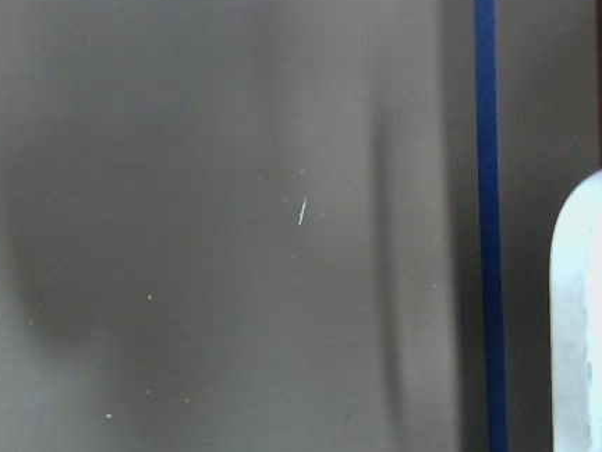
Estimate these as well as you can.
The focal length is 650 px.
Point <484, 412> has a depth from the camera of 11.0 in.
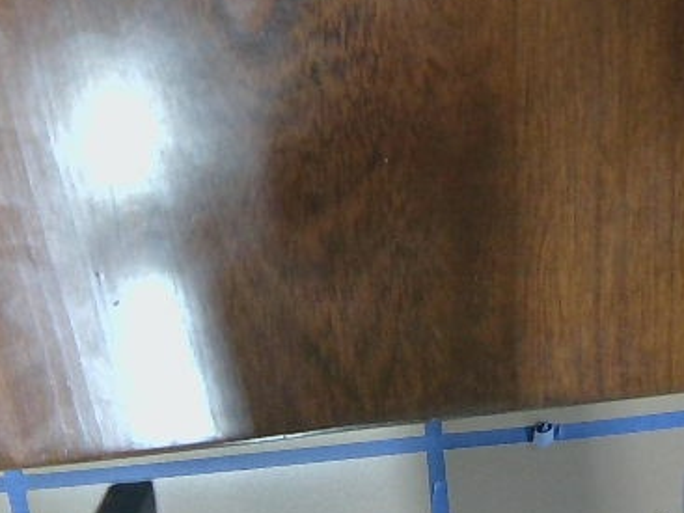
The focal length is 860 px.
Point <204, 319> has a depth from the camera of 9.8 in.
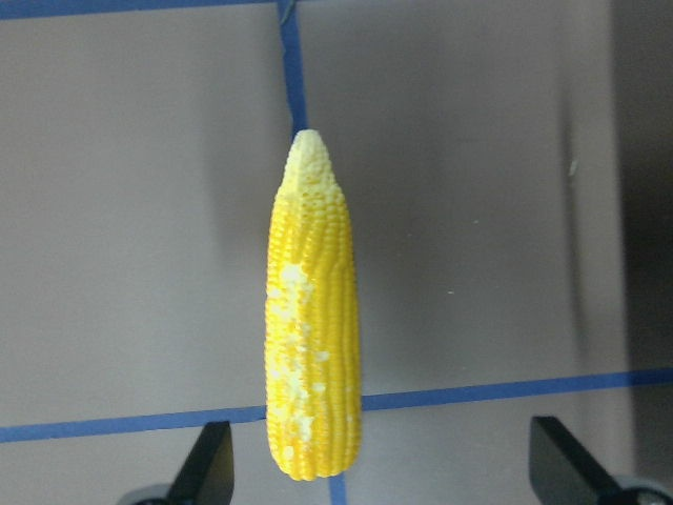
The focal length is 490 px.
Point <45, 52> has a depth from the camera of 10.3 in.
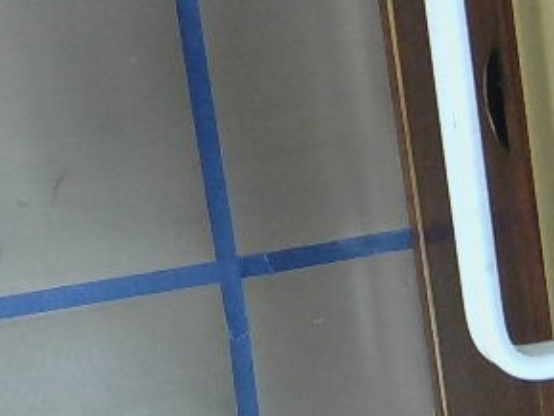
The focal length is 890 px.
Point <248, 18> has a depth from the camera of 15.9 in.
